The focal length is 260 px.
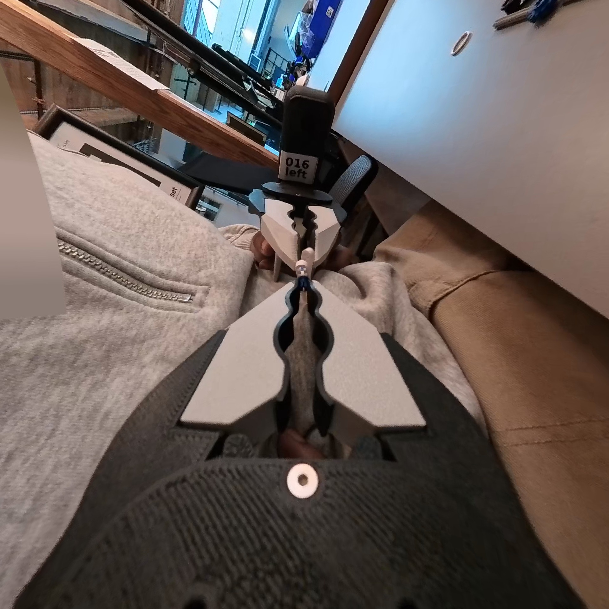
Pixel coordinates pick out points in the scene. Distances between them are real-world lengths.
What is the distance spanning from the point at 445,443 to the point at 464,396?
0.09 m

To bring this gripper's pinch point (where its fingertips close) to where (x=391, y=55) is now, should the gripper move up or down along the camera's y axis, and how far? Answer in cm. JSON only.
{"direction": "up", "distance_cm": 35.6}

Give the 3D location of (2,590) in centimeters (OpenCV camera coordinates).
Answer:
(-10.4, 9.8, 8.8)

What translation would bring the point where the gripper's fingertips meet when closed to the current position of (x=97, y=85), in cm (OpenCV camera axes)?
(-115.4, -120.7, 127.5)

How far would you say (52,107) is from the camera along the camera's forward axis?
1.709 feet

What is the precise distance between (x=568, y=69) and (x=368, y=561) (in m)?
0.22

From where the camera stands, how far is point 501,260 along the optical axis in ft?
0.52

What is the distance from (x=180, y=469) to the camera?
55 millimetres

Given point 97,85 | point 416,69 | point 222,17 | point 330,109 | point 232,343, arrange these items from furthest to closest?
point 222,17
point 97,85
point 416,69
point 330,109
point 232,343

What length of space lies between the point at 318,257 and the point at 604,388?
0.14 m

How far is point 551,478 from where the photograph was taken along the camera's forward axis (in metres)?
0.11

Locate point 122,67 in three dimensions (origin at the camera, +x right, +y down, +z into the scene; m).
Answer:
(-1.016, -1.326, 1.427)

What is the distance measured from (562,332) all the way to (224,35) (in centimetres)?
646.3

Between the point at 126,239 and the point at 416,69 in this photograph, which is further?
the point at 416,69

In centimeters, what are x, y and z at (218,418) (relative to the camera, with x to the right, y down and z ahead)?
(-2.2, 2.9, 6.5)

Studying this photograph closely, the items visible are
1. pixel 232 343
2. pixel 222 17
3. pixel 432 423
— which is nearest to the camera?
pixel 432 423

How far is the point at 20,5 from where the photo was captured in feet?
4.18

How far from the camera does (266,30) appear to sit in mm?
4239

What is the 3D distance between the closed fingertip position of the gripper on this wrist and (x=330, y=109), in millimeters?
175

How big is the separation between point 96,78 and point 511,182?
7.019 feet

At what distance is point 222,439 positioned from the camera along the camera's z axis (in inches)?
2.41

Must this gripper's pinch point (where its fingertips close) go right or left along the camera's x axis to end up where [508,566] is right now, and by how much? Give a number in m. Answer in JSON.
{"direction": "right", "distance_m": 0.032}

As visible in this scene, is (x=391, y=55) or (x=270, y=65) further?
(x=270, y=65)

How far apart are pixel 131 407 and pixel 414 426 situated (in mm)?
108

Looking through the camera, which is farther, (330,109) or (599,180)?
(330,109)

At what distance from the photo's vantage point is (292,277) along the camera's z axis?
8.76 inches

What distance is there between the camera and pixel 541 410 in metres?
0.12
